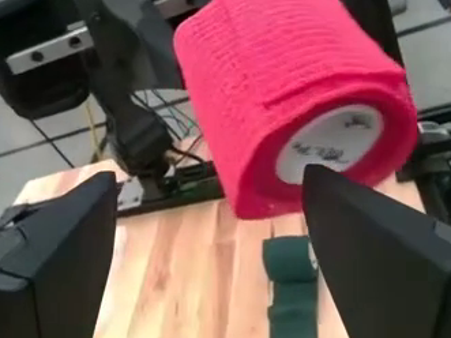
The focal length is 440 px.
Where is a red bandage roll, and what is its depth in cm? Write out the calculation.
Position in the image: (297, 89)
Opposite edges: (197, 117), (383, 53)
Apparent size = √((383 - 197)² + (117 - 53)²) = 197 px
Physical size ≈ 4.6 cm
Depth = focal length × physical size / apparent size = 440 × 4.6 / 197 = 10.3 cm
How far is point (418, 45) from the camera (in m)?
2.46
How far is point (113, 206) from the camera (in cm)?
10.3
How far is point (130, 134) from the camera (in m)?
0.65
